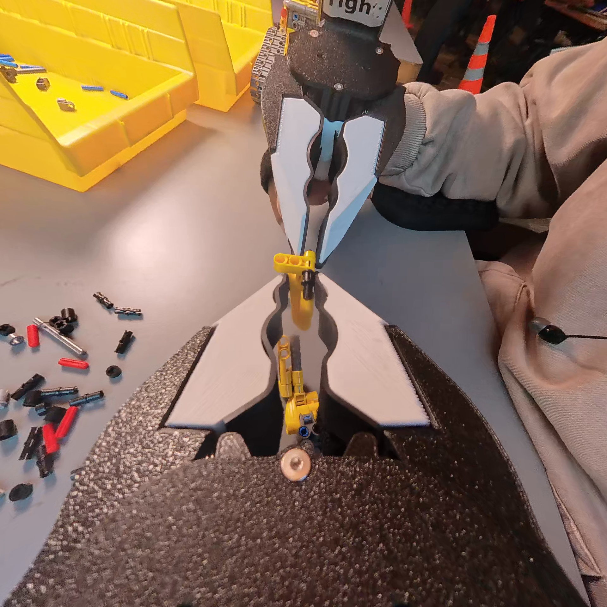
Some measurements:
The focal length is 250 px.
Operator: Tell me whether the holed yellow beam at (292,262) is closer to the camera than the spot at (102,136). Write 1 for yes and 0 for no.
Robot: 1
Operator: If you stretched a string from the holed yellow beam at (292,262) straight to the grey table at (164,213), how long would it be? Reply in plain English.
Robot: Around 181mm.
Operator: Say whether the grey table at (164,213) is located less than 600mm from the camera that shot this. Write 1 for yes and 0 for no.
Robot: 1
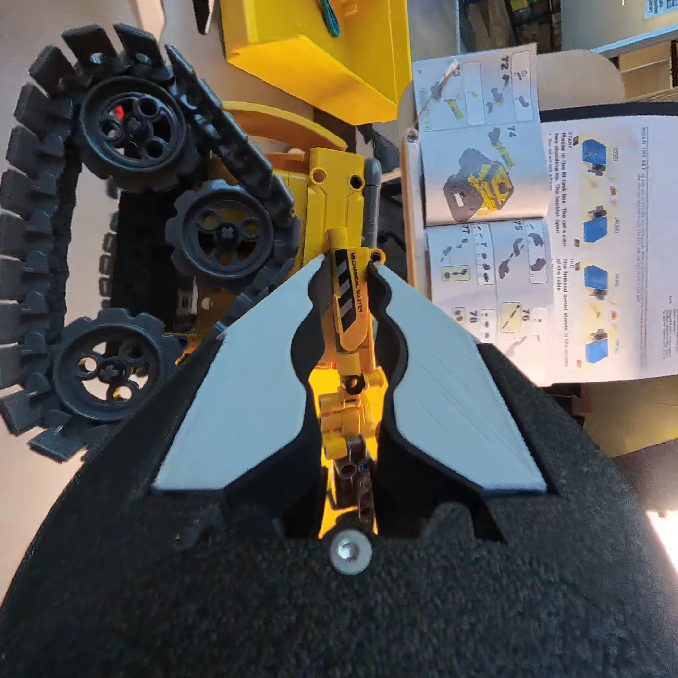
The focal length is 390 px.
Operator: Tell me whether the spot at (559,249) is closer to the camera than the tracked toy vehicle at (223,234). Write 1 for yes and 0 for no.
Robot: 0
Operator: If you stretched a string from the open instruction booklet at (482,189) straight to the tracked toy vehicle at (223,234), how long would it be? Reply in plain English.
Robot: Around 334mm.
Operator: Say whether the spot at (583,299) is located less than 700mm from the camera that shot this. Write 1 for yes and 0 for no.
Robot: 1
